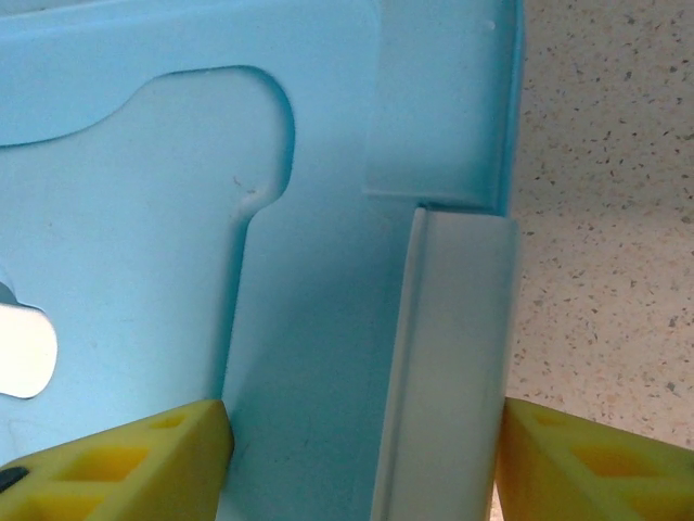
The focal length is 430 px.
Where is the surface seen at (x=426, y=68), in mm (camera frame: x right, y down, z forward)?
(17, -42, 90)

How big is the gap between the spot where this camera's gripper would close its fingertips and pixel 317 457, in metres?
0.01

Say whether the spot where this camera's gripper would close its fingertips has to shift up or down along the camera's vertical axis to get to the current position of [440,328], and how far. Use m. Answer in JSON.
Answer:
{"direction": "up", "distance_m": 0.023}

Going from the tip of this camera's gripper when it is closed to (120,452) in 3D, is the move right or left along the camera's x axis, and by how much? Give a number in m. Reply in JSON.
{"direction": "left", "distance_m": 0.039}

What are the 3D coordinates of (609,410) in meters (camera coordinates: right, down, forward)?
(0.133, 0.074, 0.214)

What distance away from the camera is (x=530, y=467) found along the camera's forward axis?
7.1 centimetres

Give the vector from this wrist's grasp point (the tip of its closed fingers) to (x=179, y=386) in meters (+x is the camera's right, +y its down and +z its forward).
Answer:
(-0.042, -0.005, 0.010)

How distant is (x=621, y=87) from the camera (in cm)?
22.8

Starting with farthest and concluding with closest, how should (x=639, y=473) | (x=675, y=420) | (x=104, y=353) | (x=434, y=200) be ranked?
(x=675, y=420), (x=104, y=353), (x=434, y=200), (x=639, y=473)

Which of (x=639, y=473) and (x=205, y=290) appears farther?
(x=205, y=290)

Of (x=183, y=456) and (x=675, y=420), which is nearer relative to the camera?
(x=183, y=456)

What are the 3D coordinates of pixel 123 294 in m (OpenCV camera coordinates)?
(-0.059, 0.008, 0.111)

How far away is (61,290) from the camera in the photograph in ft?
0.39

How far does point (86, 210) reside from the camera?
11.8 cm

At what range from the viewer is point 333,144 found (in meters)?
0.10

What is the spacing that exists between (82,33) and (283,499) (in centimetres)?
14.1

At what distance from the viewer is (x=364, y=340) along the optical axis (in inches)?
3.48

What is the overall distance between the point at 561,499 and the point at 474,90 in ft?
0.24

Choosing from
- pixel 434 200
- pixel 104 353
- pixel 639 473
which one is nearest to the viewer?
pixel 639 473

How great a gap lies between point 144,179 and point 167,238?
18 millimetres

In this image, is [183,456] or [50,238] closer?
[183,456]

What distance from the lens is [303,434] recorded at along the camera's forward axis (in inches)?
3.55

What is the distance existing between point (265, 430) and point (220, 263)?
4.0 centimetres

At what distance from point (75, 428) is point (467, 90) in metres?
0.13

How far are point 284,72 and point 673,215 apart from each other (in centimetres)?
21.3

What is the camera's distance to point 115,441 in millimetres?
72

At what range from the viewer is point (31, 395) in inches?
4.60
